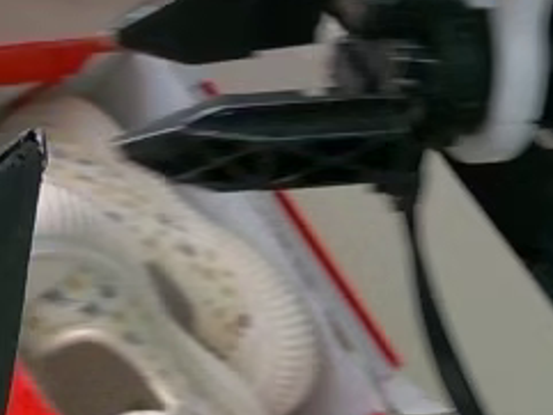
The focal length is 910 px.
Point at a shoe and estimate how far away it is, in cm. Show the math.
Location: (226, 292)
Edges: (44, 101), (311, 384)
Apparent span = sqrt((311 - 44)**2 + (384 - 101)**2) = 389 px
Actual span ~ 15.3 cm
Depth = focal length * actual span / apparent span = 910 * 15.3 / 389 = 35.8 cm
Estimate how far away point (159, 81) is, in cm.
40.6
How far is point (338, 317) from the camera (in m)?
0.473
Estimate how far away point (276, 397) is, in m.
0.338
